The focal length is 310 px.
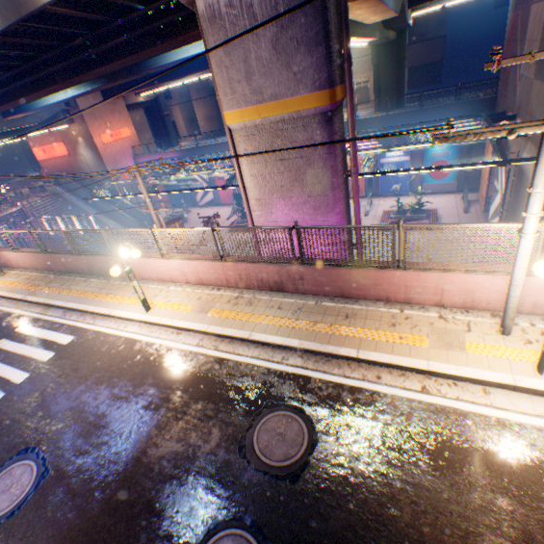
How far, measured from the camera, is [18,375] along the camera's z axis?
8897 mm

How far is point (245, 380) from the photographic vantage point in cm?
725

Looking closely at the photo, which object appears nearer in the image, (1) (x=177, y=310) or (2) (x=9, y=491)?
(2) (x=9, y=491)

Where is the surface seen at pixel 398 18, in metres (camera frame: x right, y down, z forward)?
(8.18, -16.56, 20.02)

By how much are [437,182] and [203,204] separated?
25418 millimetres

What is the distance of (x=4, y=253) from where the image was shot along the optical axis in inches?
612

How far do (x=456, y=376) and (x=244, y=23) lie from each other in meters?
9.12

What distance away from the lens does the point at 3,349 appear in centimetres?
1023

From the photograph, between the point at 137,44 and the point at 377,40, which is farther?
the point at 377,40

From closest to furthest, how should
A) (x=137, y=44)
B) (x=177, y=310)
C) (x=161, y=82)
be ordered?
1. (x=177, y=310)
2. (x=137, y=44)
3. (x=161, y=82)

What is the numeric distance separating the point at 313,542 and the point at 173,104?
62950 millimetres

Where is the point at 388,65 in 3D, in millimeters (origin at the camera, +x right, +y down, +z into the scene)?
(11677, -20858, 31067)

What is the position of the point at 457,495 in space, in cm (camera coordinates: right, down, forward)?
(273, 329, 480)

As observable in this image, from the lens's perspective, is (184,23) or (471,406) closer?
(471,406)

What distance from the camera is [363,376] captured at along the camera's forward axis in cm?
676

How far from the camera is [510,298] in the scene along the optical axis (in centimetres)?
627

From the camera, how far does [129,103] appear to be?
3776 centimetres

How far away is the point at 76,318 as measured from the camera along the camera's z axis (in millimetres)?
10961

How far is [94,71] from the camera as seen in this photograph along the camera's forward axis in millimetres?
14234

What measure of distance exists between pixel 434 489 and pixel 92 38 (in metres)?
18.8

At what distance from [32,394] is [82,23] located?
14.8 m

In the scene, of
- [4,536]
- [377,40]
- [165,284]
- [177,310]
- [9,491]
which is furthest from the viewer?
[377,40]

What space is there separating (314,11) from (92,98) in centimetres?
3643
